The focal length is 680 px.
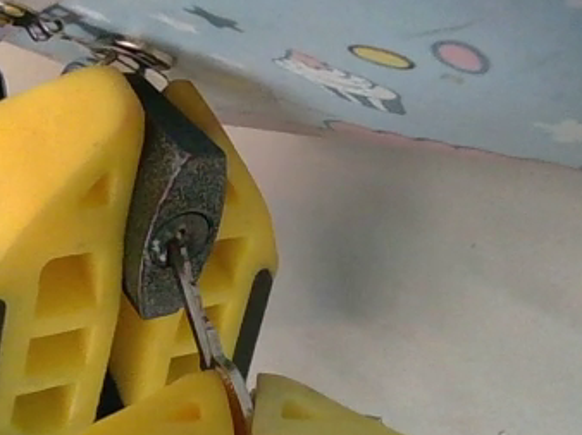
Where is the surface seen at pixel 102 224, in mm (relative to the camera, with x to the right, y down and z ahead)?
(-29, 1, 101)

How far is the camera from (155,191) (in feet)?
0.331

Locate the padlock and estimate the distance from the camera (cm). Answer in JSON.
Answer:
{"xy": [174, 189], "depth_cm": 10.0}

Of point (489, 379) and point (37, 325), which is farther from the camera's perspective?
point (489, 379)

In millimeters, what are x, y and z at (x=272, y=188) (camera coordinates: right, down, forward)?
(-7, -11, 242)

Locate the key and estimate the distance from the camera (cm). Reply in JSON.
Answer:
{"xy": [193, 305], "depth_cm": 10.5}

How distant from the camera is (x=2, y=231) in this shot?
95 mm

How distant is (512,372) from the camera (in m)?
0.146

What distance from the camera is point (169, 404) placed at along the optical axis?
0.271 feet

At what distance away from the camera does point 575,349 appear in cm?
13.2

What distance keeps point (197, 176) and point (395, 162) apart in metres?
0.090

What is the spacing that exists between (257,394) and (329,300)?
12.3 cm

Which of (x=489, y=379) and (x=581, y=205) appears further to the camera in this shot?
(x=489, y=379)

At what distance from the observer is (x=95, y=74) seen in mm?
102

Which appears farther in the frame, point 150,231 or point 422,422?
point 422,422

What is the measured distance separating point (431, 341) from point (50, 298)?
0.319 feet

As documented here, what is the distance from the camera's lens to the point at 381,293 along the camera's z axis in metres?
0.186

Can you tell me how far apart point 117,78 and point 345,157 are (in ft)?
0.352

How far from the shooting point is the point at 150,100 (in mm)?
106
